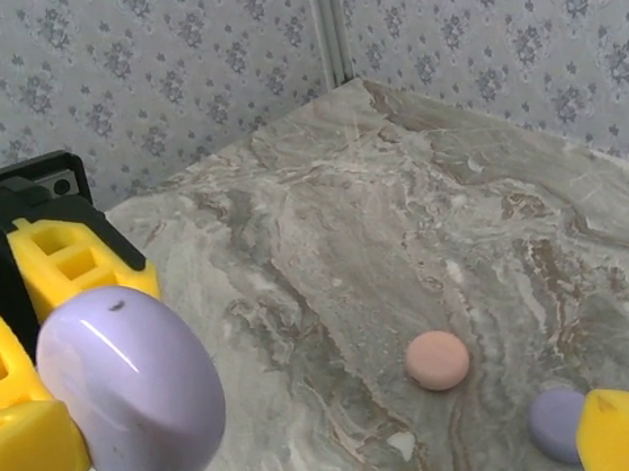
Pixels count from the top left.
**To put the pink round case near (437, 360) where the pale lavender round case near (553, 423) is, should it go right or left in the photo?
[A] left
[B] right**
B

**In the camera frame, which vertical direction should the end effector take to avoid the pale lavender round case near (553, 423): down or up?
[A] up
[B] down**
A

